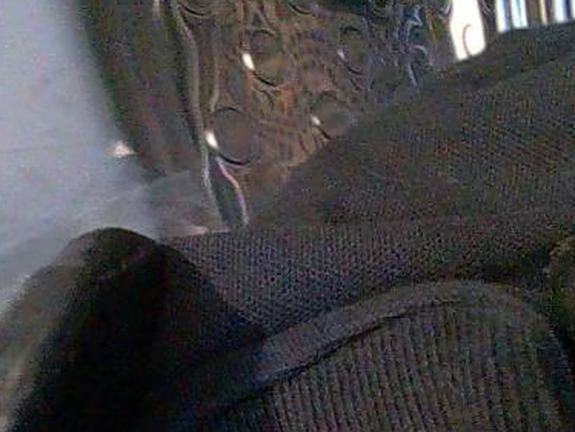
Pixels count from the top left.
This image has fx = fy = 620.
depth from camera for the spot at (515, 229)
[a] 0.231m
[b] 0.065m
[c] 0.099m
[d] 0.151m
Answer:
[c]
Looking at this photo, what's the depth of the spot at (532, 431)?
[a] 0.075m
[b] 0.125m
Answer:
[a]
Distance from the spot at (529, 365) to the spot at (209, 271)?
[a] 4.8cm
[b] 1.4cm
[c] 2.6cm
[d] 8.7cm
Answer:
[a]
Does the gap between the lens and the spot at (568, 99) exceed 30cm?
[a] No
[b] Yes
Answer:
[a]
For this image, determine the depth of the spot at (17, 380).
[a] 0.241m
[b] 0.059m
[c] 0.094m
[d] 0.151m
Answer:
[b]
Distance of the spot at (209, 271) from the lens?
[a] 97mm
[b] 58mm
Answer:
[a]
